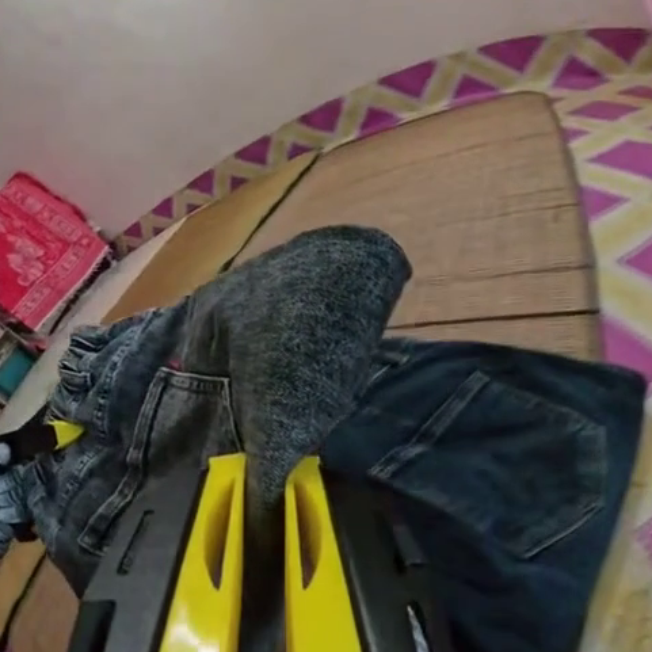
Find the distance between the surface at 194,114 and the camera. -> 1.84 m
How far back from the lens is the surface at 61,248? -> 2.47 m
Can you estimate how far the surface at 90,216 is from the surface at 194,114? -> 1.37 m
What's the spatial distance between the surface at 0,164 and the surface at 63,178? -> 0.72 m
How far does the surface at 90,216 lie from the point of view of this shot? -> 2.62 m
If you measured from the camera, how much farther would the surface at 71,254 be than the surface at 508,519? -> 2.29 m
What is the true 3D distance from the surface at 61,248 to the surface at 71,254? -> 0.09 m
